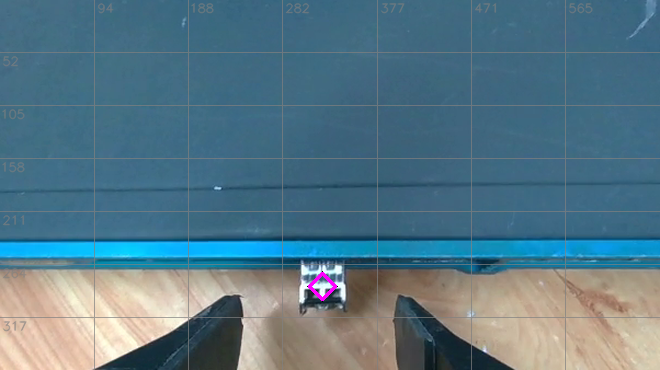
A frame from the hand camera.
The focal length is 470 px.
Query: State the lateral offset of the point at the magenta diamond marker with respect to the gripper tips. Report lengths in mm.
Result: 2 mm right
